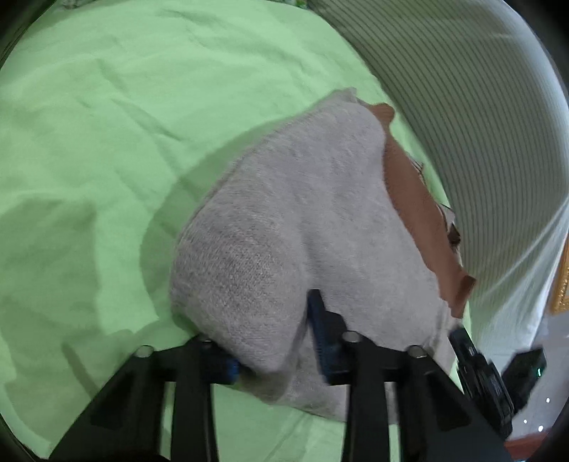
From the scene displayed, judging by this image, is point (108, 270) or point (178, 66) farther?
point (178, 66)

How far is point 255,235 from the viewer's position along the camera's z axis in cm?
8.2

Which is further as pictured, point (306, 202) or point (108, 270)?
point (306, 202)

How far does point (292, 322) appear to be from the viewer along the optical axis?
0.091 m

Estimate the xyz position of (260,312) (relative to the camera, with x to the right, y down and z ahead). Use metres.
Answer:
(-0.008, 0.028, 0.079)

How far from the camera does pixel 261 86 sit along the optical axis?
0.477ft

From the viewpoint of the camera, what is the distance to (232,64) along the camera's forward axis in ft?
0.434

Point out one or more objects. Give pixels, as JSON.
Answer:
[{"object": "striped pillow", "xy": [479, 124]}, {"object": "light green bedsheet", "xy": [89, 141]}]

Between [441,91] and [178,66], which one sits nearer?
[178,66]

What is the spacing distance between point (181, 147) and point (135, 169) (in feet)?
0.096

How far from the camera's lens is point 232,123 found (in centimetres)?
12.7

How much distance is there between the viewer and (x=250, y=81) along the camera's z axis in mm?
140

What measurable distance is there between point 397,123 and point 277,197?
0.285 metres

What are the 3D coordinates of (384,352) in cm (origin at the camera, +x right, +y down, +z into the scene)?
(3.9, 4.3, 6.8)

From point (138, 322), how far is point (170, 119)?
0.110 meters

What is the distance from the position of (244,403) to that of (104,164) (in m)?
0.152

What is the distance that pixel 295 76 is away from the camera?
6.69 inches

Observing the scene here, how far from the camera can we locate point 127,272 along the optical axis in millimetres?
81
